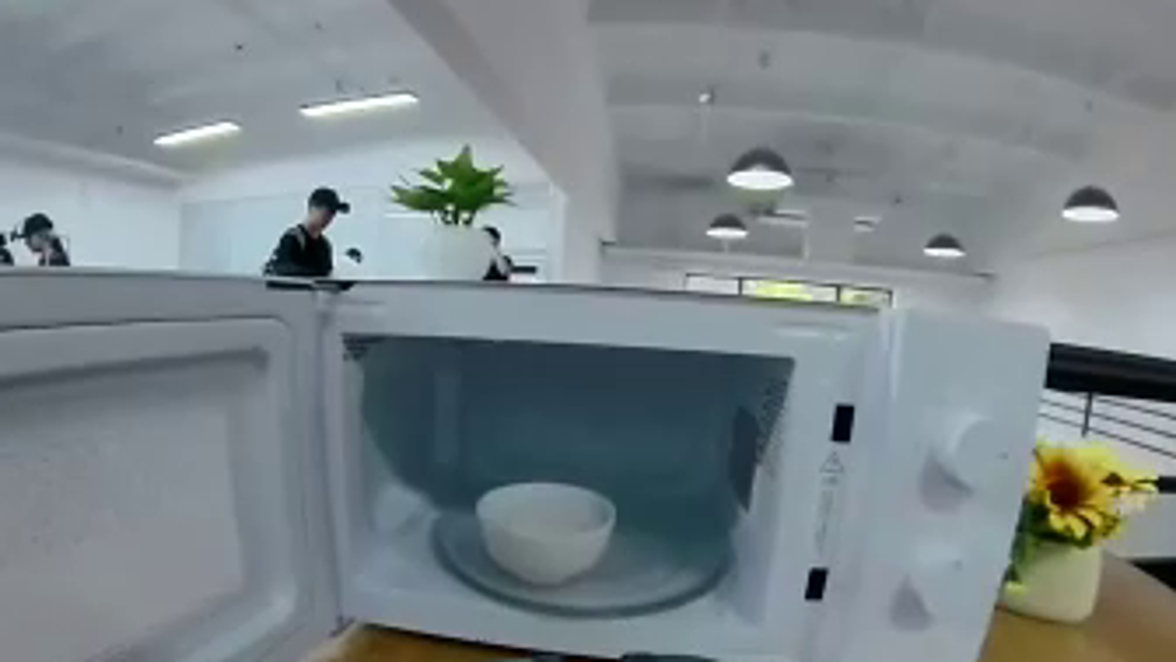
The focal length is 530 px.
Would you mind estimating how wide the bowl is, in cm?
8.9cm

